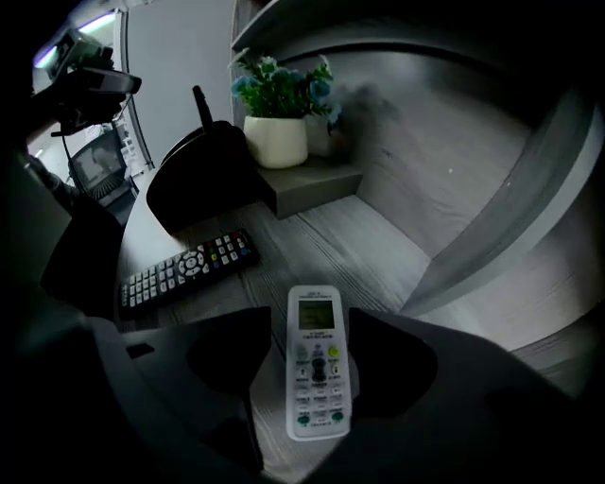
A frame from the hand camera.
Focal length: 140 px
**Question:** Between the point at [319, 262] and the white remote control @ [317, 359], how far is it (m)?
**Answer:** 0.107 m

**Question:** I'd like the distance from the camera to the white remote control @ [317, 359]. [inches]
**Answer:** 3.7 in

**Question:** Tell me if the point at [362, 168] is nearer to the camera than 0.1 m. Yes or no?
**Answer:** No

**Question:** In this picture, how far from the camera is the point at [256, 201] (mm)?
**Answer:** 242 mm

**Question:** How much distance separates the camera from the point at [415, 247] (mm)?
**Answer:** 212 mm

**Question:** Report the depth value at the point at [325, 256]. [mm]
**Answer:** 183 mm

